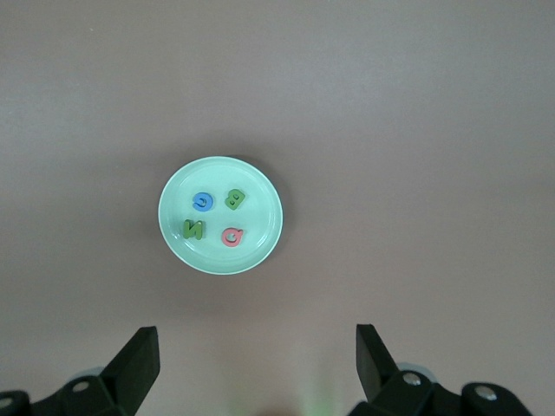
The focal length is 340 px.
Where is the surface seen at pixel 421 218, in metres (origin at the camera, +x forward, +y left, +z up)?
(0.560, -0.237, -0.016)

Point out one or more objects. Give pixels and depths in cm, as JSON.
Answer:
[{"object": "mint green plate", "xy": [260, 208], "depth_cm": 55.1}]

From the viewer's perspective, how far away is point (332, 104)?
1.674ft

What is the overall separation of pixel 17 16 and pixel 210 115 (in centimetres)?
30.1

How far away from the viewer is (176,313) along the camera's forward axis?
0.61 metres

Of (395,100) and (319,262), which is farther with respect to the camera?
(319,262)

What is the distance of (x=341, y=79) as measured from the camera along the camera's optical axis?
1.641 feet

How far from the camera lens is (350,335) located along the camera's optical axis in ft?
2.05

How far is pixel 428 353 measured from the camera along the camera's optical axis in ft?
2.08

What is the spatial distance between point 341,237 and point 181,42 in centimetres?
39.1

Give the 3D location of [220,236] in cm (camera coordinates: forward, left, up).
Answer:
(56.4, 9.9, -4.5)

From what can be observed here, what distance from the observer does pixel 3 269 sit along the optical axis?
23.19 inches

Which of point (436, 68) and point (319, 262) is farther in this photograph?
point (319, 262)

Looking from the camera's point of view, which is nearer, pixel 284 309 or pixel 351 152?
pixel 351 152

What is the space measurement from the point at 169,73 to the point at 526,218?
24.56 inches

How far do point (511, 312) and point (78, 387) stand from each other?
71.5 centimetres

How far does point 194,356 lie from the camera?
638 mm

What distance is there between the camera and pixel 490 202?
0.55 m
